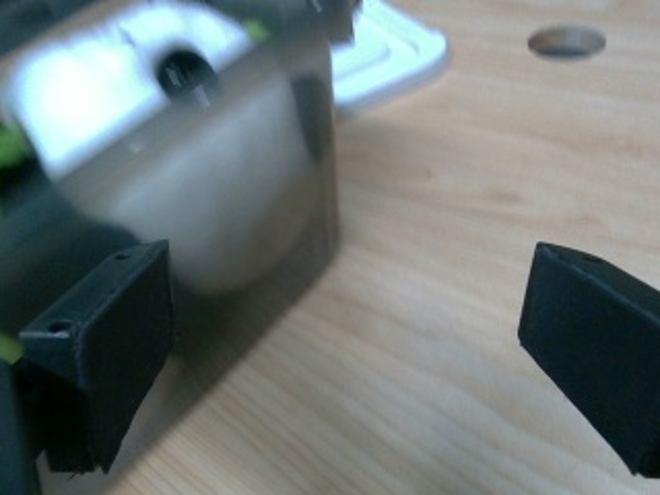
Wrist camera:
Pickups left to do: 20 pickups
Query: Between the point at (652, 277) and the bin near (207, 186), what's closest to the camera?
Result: the bin near (207, 186)
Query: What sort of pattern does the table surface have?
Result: It has a light wood grain pattern.
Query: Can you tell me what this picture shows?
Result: Two black gripper fingers are held over a pale tabletop, beside a see-through greyish container with something white and bits of green in it.
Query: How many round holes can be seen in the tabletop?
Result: There is one round hole in view.
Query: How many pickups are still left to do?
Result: There are 20 pickups left to do.
